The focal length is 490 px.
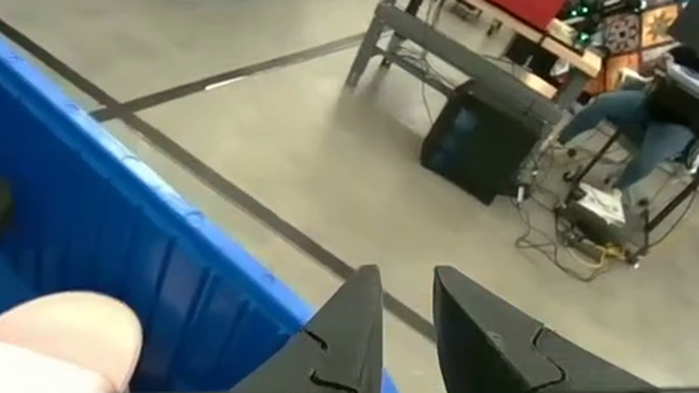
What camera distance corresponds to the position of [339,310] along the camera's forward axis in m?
0.08

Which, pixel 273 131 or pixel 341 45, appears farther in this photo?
pixel 341 45

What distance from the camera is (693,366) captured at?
232.9 centimetres

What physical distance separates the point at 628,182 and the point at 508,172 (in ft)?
3.44

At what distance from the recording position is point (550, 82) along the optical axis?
3050 millimetres

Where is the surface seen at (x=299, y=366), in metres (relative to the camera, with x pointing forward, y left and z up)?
(0.063, 0.006, -0.022)

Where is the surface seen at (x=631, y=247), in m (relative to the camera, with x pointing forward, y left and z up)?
(2.794, -1.658, -0.300)

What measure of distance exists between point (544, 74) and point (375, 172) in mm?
1357

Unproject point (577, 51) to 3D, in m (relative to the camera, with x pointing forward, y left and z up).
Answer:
(2.540, -1.208, 0.765)

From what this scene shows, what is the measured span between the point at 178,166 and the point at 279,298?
1861 mm

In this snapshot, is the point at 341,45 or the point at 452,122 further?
the point at 341,45

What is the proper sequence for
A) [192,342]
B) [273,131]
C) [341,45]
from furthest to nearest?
[341,45], [273,131], [192,342]

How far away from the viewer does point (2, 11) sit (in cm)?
234.4

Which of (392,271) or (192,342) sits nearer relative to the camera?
(192,342)

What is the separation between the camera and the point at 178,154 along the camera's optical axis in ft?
6.84

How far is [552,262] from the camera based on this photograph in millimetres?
2561

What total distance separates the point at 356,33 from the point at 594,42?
1862 mm

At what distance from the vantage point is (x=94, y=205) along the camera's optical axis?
349 millimetres

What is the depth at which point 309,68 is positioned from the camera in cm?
321.4

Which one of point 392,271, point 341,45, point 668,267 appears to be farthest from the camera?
point 341,45

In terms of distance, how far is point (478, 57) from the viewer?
267.2 cm

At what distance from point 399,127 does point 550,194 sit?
3.570 feet

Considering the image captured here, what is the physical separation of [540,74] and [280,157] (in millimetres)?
1786
